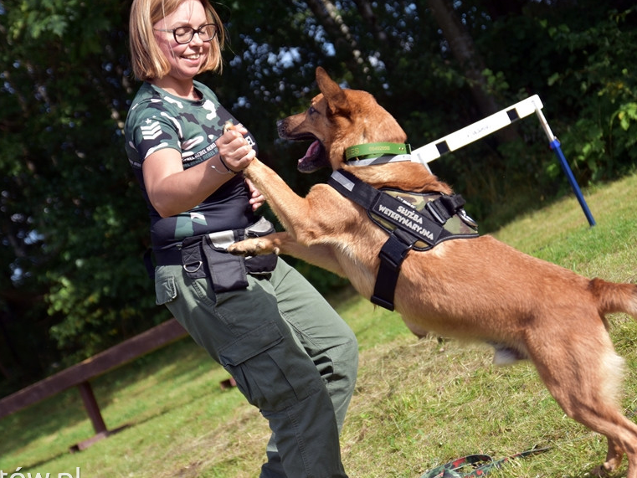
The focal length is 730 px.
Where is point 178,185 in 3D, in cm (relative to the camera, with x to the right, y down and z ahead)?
(-53, -20, 279)

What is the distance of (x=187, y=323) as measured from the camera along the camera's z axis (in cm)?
320

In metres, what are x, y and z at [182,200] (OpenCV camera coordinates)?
(-0.52, -0.15, 2.83)

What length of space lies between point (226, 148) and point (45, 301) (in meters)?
11.9

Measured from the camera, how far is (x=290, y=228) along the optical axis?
337 cm

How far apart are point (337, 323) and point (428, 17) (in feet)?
32.8

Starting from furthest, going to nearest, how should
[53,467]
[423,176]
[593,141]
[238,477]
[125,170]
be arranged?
[125,170]
[593,141]
[53,467]
[238,477]
[423,176]

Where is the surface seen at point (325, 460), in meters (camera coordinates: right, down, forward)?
(0.03, 0.94, 3.10)

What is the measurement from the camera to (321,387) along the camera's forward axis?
317 cm

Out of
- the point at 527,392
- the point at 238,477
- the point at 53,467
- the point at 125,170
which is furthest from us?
the point at 125,170

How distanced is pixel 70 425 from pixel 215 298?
29.5 ft

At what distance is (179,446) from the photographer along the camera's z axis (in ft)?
21.9

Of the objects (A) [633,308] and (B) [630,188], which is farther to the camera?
(B) [630,188]

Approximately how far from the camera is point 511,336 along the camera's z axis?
2984 mm

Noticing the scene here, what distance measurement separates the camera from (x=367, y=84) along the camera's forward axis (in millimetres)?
12038

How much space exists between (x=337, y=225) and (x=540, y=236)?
5.47 meters

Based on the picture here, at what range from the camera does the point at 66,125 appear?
12.4 meters

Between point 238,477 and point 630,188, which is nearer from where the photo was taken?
point 238,477

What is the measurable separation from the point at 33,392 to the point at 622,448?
25.8 ft

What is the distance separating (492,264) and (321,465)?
3.65 ft

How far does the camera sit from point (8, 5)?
1101cm

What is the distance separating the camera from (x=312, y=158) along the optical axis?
12.8ft

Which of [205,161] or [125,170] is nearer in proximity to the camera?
[205,161]
